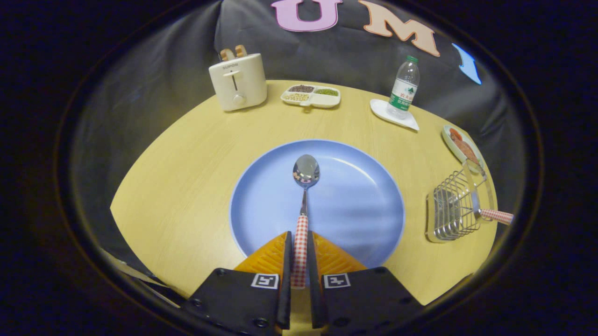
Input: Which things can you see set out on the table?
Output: Toaster, divided dish, bottle, blue plate, spoon, wire basket
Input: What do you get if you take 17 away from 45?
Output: 28
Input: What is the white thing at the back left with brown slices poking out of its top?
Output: A toaster
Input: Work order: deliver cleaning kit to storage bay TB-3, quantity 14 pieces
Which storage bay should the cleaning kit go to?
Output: The cleaning kit should go to storage bay TB-3.
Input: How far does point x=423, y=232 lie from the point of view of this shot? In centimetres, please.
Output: 15.7
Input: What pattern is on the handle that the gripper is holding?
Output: Red and white checks
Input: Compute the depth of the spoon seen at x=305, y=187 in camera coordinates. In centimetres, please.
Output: 19.9
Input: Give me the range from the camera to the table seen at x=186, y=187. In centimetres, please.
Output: 20.8
